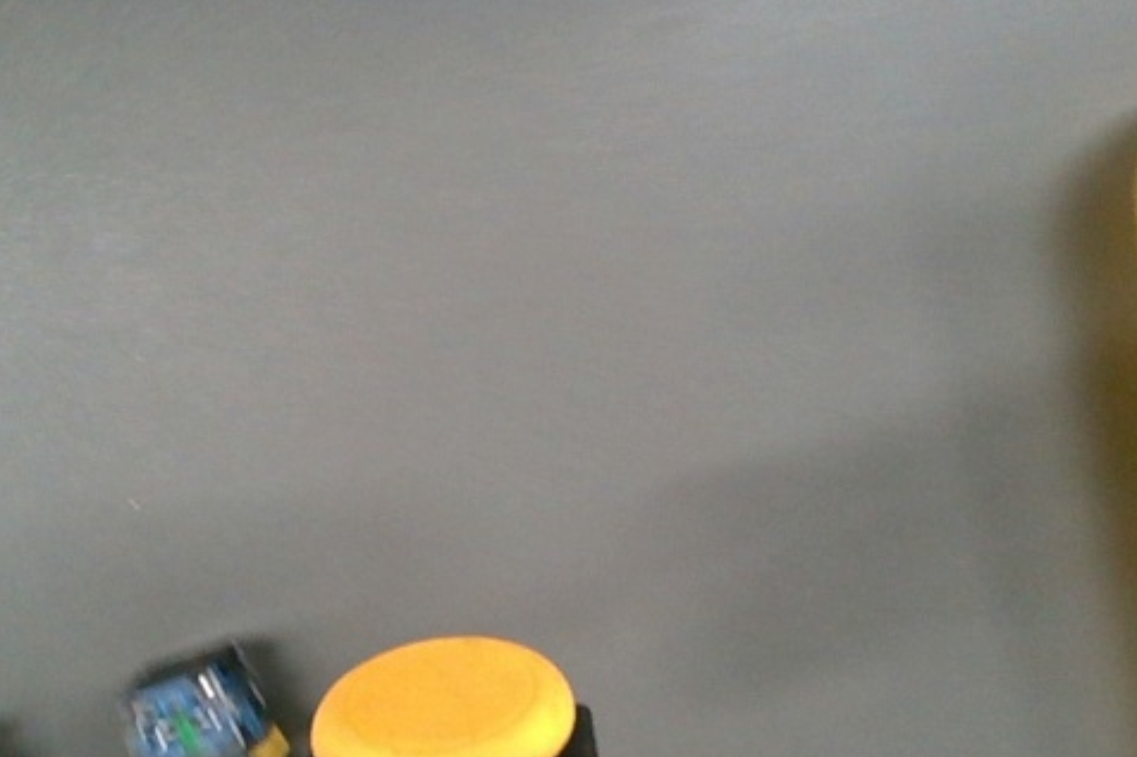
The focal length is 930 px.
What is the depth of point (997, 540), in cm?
31.7
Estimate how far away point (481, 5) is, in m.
0.273
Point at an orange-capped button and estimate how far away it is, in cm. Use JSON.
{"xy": [443, 727], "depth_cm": 13.3}
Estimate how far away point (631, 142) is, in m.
0.284
